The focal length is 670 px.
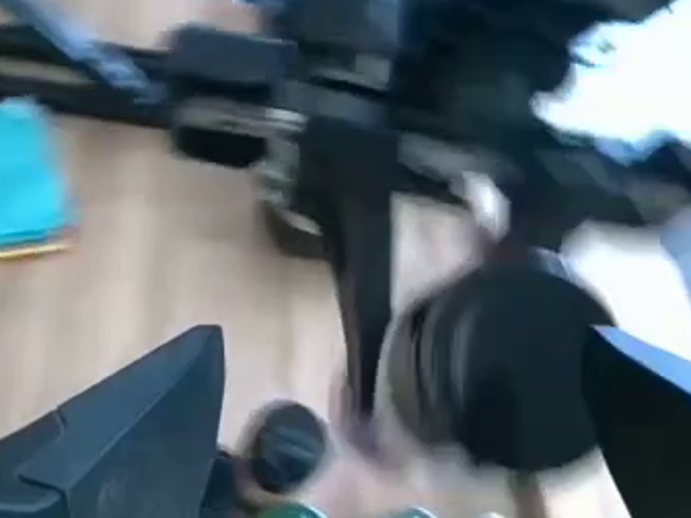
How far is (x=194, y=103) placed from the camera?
0.20 metres

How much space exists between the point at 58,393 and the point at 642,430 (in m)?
0.41

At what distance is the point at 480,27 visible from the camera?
7.28 inches

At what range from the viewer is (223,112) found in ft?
0.65

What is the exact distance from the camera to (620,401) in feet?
0.31

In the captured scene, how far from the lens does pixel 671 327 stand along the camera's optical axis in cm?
57.0

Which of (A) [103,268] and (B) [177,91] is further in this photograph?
(A) [103,268]

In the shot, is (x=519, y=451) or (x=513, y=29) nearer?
(x=519, y=451)

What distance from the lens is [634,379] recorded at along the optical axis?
89mm

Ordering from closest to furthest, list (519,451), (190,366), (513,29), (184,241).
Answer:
(190,366)
(519,451)
(513,29)
(184,241)

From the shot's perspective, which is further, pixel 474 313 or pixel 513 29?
pixel 513 29

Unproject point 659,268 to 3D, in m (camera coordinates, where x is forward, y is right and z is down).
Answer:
(0.605, 0.285, 0.008)

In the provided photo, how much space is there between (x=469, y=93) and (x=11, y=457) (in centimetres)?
16.4

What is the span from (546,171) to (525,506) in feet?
1.19

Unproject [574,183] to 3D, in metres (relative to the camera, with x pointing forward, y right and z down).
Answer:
(0.192, 0.066, -0.022)

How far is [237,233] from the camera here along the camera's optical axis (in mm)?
537

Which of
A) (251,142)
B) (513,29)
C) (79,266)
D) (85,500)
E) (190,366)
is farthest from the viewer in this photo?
(79,266)

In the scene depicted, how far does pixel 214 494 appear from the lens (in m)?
0.33

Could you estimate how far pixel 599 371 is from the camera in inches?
3.93

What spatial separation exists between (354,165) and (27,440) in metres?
0.13

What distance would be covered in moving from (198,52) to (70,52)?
0.36 meters

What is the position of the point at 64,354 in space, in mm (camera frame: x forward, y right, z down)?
(445, -187, 64)

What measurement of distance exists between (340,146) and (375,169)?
0.039 ft
